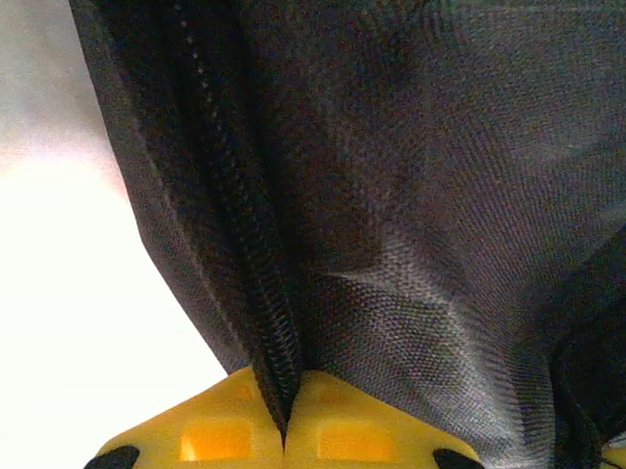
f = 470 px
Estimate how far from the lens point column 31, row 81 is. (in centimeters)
12.6 cm.

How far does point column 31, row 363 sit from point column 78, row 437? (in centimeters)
3.9 cm.

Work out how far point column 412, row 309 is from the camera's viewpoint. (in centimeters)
11.9 cm.

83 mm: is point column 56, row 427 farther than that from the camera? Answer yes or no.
Yes.

